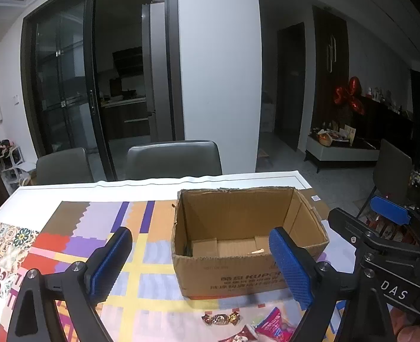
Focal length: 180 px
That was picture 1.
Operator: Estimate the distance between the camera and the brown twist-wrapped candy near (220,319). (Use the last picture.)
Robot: 0.230 m.
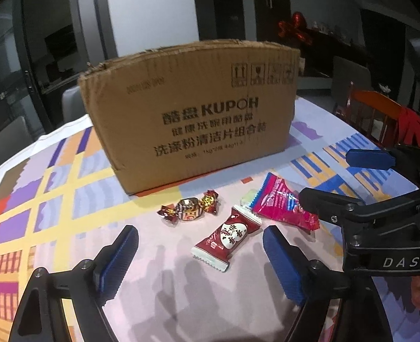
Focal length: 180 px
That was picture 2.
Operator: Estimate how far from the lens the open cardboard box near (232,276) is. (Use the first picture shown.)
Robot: 0.233 m.
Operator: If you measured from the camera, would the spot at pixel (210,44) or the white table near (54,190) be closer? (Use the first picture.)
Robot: The white table near (54,190).
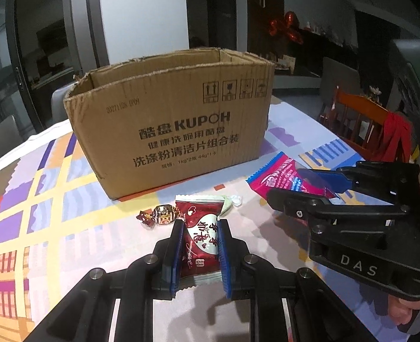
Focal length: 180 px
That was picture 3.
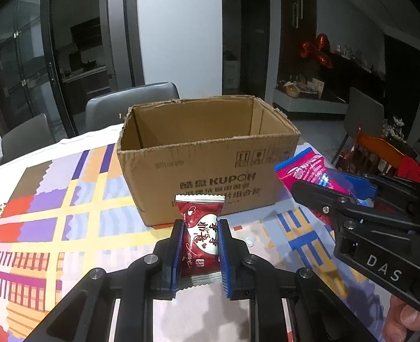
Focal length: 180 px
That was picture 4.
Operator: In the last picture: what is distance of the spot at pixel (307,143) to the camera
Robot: 0.478 m.
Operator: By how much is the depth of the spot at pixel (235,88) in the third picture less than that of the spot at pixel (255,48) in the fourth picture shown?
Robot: 2.314 m.
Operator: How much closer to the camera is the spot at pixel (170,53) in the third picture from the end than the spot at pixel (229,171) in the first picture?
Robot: 1.434 m.
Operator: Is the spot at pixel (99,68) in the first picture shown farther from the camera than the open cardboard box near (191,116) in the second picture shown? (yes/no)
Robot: Yes.
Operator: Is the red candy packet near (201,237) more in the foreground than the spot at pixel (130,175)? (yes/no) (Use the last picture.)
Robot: Yes.
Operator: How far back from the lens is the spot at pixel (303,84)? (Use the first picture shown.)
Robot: 2.242 m.
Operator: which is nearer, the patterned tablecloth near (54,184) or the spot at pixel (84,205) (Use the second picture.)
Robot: The spot at pixel (84,205).
